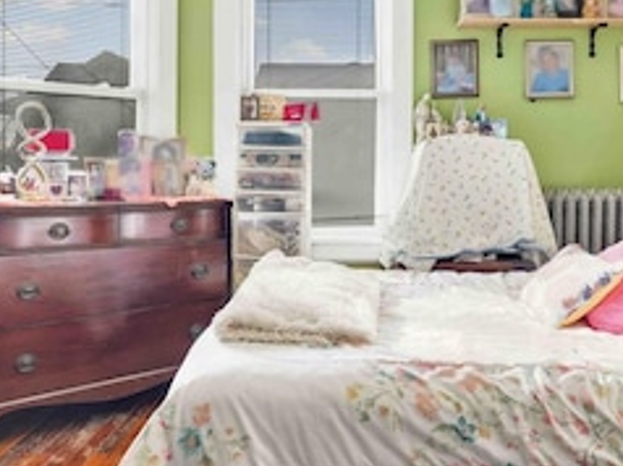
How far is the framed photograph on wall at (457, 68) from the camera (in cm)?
404.3
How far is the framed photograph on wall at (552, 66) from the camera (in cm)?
400.4
